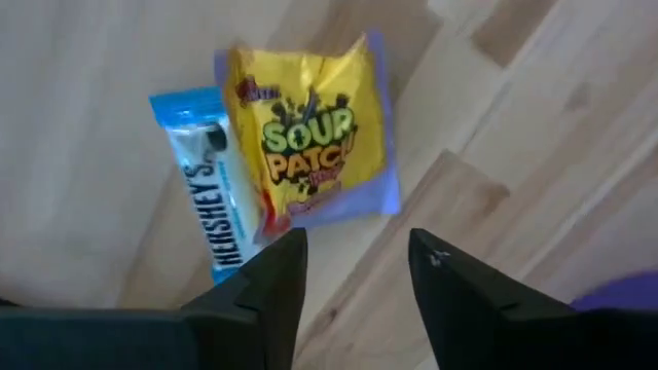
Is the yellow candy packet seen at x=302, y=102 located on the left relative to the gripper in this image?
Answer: yes
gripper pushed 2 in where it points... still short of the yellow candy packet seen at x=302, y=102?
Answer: no
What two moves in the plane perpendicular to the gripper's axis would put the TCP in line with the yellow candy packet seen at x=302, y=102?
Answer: 0.8 in to the left and 1.7 in up
